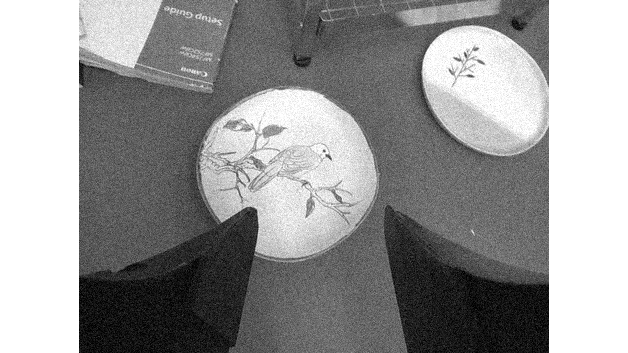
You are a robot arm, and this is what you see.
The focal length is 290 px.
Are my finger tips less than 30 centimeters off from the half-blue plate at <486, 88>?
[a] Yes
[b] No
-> b
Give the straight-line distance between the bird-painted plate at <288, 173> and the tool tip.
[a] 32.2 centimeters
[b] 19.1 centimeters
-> b
